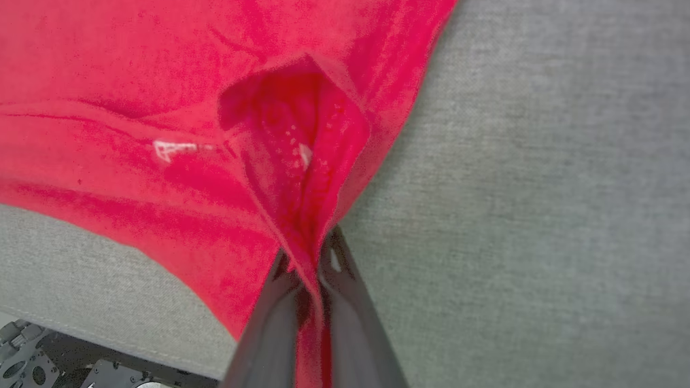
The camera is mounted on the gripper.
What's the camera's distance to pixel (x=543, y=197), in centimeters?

11.0 cm

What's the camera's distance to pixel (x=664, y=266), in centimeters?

10.5 cm

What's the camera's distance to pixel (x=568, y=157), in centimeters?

10.8 cm

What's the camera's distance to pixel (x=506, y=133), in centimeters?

11.0 cm

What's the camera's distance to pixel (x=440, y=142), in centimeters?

11.3 cm

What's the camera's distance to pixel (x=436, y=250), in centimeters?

11.6 cm

